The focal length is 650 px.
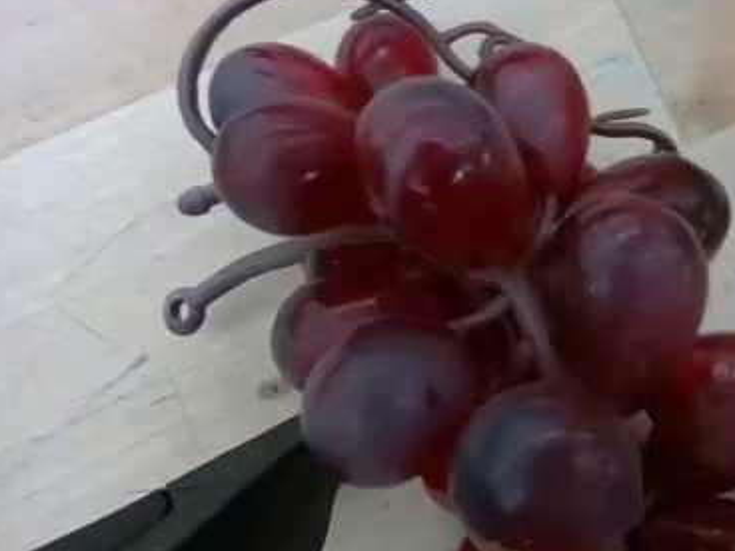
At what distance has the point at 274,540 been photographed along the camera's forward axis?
83mm

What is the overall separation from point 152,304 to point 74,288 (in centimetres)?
1.3

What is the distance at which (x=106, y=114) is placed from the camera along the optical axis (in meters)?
0.118

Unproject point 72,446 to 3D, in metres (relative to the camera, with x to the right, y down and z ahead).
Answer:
(-0.047, 0.028, 0.112)

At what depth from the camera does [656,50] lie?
10.7 centimetres

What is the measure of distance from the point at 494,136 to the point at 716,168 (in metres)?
0.059

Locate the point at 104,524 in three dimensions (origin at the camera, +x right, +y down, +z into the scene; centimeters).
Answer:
(-2.7, 2.6, 7.1)

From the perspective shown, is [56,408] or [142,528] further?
[56,408]

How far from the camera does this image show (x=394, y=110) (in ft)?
0.226

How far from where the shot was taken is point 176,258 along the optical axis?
11.4cm

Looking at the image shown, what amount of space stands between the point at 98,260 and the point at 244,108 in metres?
0.046

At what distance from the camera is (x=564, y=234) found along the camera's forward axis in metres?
0.068

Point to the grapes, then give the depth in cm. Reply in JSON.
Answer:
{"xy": [520, 374], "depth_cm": 7.0}

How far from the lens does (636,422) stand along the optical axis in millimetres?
69

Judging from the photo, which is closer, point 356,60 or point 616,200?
point 616,200

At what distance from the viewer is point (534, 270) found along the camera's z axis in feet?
0.228

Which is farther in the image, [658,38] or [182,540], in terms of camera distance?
[658,38]

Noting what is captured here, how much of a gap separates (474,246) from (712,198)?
0.108ft
